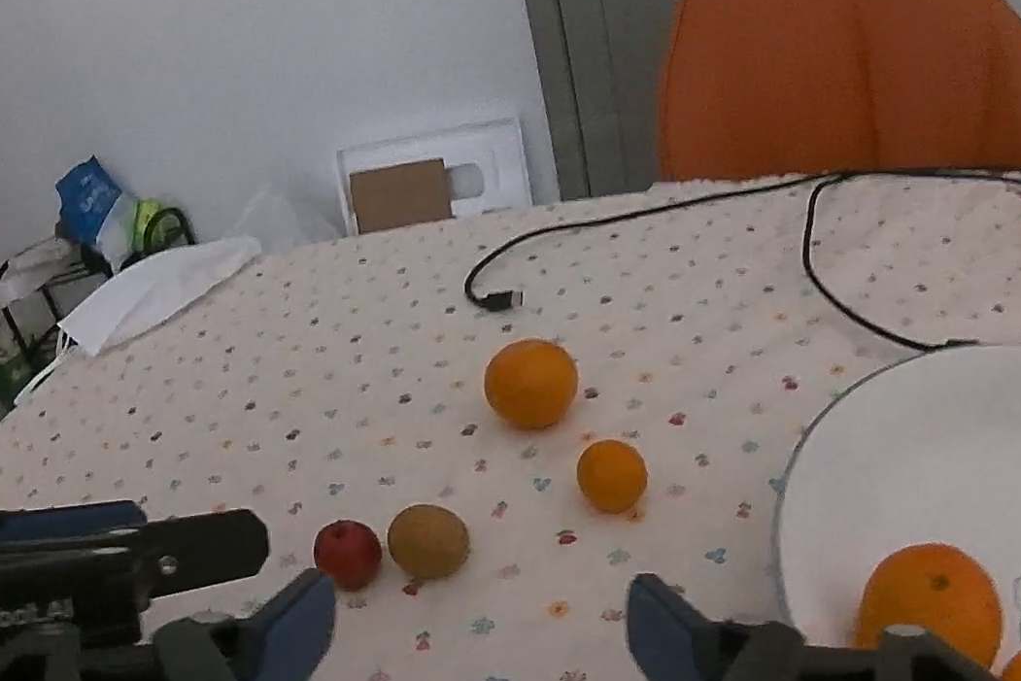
<question>After the yellow-green fruit @ 428,539 and the orange @ 935,587 trade places, the yellow-green fruit @ 428,539 ends up on which side of where it started in the image, left or right? Answer in JSON.</question>
<answer>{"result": "right"}</answer>
<question>Starting at the orange @ 935,587 and applying the offset to the yellow-green fruit @ 428,539 twice, on which side of the yellow-green fruit @ 428,539 do you land, left or right? Answer in JSON.</question>
<answer>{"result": "left"}</answer>
